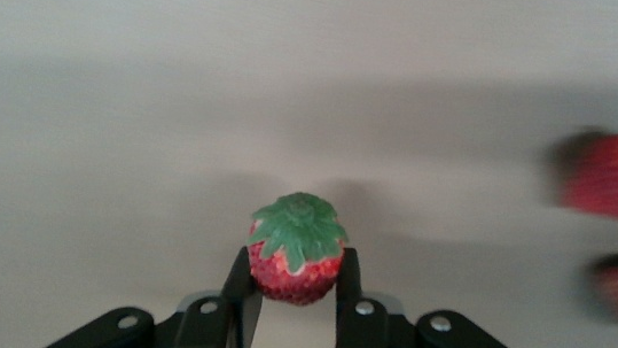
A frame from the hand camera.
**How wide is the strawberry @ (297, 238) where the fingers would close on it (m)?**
0.029 meters

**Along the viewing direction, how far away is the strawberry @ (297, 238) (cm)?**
13.4 centimeters

